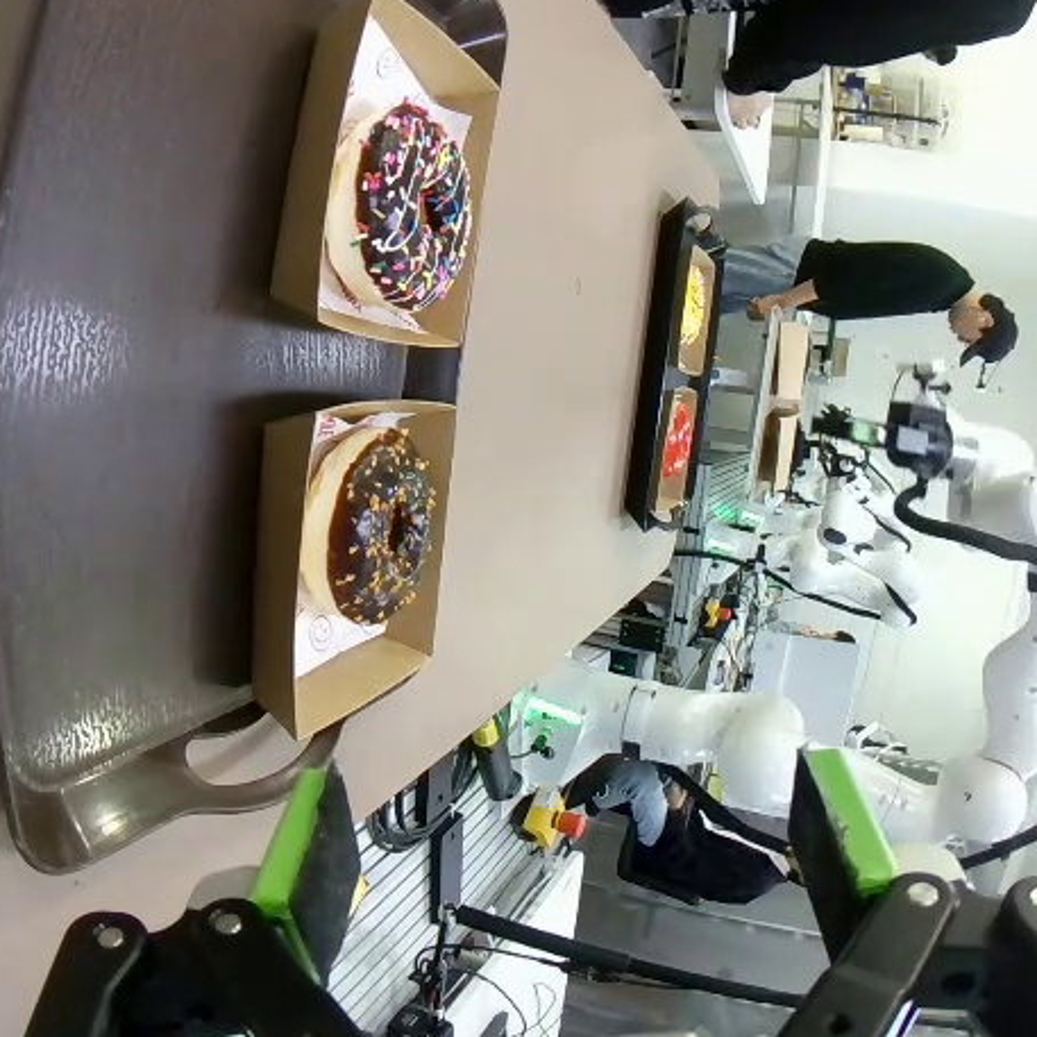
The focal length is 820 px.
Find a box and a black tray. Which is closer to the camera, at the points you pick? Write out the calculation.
Box: at (312, 700), depth ≈ 35.0 cm
Black tray: at (679, 228), depth ≈ 86.4 cm
Compare the depths: 35.0 < 86.4
Closer to the camera: box
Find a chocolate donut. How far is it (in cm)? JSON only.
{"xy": [398, 221], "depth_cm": 33.1}
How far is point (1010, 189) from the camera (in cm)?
394.6
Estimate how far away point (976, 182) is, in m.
4.005
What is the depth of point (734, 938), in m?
3.583
